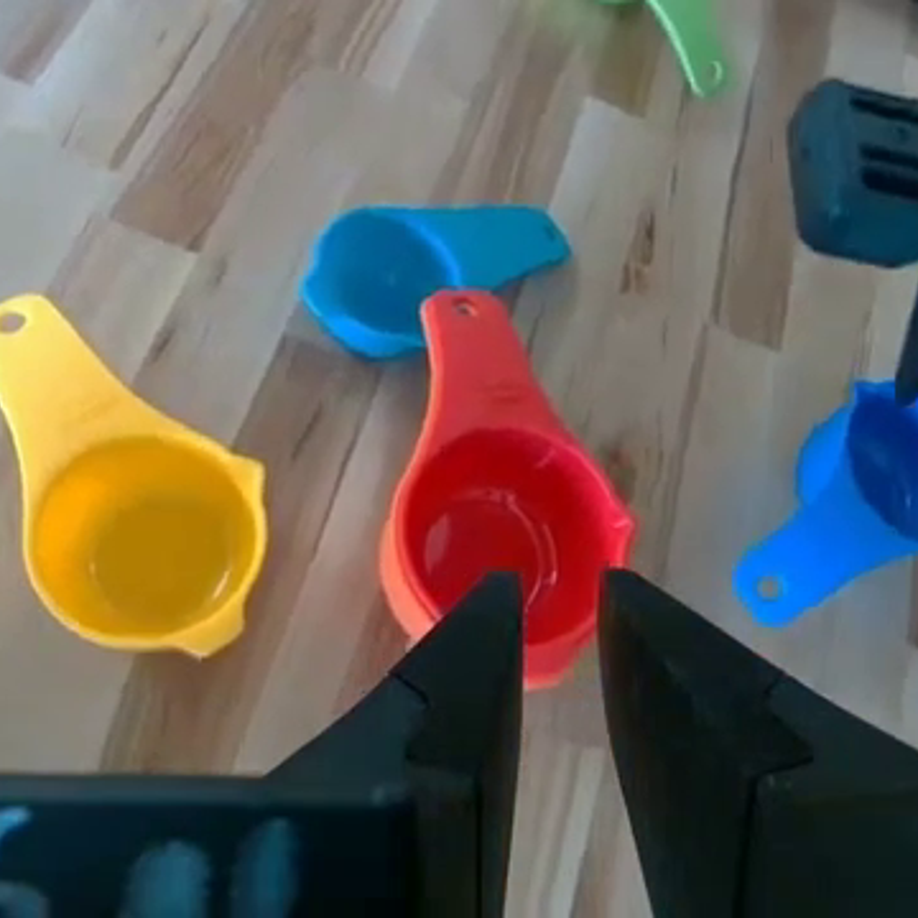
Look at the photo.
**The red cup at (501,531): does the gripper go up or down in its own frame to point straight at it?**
down

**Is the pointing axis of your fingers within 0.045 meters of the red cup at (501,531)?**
no

